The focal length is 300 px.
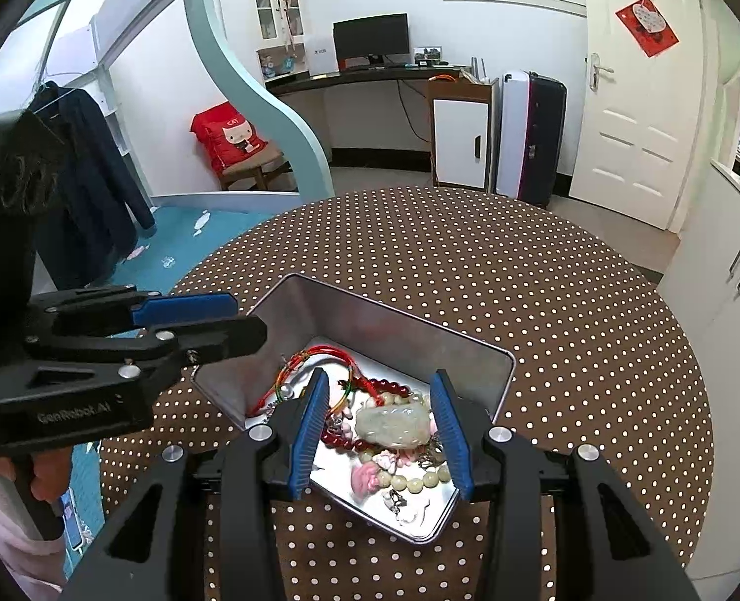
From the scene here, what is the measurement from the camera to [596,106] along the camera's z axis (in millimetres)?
1130

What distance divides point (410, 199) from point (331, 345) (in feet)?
0.758

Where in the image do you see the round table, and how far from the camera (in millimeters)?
[552, 300], 229 millimeters

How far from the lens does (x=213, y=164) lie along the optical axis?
58.88 inches

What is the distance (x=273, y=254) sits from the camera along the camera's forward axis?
1.065 ft

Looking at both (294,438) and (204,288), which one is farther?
(204,288)

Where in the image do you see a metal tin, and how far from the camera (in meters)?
(389, 315), 0.162 meters

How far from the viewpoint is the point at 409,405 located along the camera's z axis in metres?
0.171

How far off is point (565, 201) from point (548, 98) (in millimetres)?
811

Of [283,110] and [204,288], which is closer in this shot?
[204,288]

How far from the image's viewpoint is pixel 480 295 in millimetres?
245

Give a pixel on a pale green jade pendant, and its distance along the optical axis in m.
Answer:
(394,423), 0.165 m

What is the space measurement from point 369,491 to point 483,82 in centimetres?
162.1

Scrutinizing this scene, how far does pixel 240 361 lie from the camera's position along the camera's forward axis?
0.171 metres

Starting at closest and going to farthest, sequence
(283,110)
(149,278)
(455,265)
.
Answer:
(455,265) < (283,110) < (149,278)

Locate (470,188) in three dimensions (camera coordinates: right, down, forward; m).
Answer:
(0.527, -0.594, 1.471)

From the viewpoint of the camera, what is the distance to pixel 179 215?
109.5cm

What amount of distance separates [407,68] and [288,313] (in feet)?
5.426

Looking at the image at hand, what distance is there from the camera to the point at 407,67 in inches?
50.68

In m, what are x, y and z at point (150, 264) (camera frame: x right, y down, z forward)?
(-0.800, -0.131, 0.891)

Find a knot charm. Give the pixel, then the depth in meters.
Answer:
(302,356), 0.211 meters
